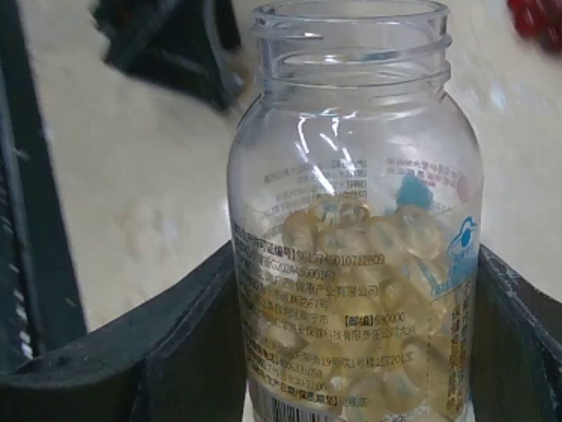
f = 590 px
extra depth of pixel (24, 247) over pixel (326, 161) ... 354mm
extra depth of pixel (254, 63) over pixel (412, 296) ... 336mm
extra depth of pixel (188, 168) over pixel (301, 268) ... 326mm
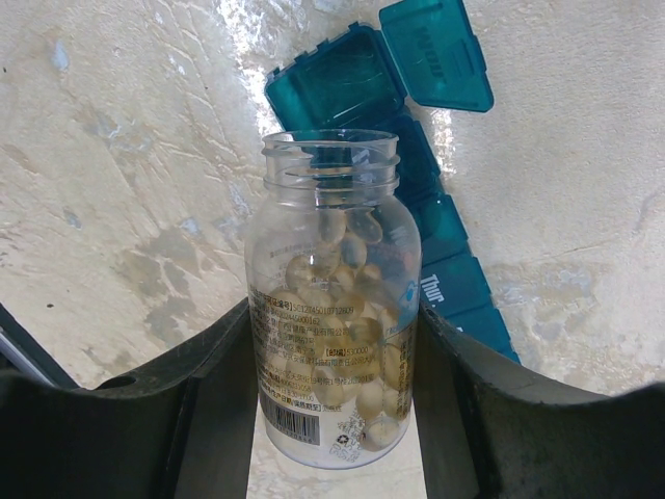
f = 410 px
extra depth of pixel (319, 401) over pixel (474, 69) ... 22mm
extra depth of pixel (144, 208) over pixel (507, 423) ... 117mm
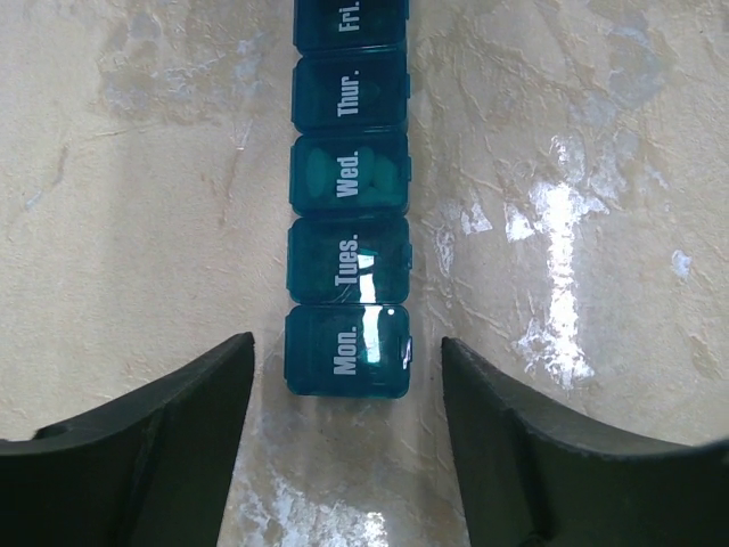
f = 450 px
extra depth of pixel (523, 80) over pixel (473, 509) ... 57mm
